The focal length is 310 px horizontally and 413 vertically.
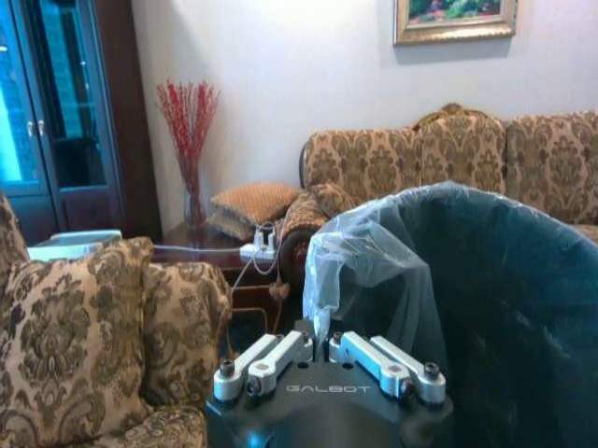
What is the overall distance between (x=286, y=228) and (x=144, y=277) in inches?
25.47

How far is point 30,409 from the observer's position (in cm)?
73.2

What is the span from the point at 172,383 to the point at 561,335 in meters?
0.890

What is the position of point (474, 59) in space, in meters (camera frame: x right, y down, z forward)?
(1.152, -0.845, 2.039)

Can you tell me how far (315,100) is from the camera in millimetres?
2112

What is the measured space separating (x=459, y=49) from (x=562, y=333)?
2.226m

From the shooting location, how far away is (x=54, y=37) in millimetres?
1755

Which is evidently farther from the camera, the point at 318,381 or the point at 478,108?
the point at 478,108

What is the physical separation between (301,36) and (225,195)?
96.7 cm

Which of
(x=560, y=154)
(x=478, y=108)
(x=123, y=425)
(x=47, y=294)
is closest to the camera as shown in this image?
(x=123, y=425)

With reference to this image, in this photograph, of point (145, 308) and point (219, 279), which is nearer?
point (145, 308)

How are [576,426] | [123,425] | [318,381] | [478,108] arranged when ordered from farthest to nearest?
1. [478,108]
2. [123,425]
3. [576,426]
4. [318,381]

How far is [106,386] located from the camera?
0.754 metres

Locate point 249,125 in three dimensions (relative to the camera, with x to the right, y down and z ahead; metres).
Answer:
(-0.385, -0.535, 2.156)

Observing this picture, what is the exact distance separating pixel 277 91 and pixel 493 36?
1469mm

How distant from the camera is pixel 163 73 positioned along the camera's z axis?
2123mm

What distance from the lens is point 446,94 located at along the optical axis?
2.080 m

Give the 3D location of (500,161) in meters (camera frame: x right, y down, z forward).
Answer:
(1.212, -0.294, 1.858)

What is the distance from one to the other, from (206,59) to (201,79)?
109 mm

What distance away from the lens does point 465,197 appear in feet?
0.776

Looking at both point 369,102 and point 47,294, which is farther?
point 369,102

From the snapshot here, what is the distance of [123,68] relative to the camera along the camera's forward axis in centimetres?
191.8

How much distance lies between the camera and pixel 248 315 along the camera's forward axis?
153.1 centimetres
